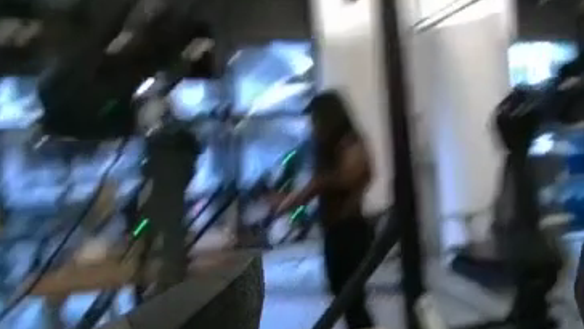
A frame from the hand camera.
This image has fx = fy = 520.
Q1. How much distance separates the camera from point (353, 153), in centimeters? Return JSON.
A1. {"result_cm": 245.7}

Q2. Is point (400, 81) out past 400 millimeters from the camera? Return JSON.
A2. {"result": true}

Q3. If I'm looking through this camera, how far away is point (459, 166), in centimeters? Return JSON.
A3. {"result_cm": 429.1}

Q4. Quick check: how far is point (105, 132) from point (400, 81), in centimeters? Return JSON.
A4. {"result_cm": 48.6}

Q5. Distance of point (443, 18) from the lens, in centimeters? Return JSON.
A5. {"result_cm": 443.8}

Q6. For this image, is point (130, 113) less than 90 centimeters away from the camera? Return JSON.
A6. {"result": true}

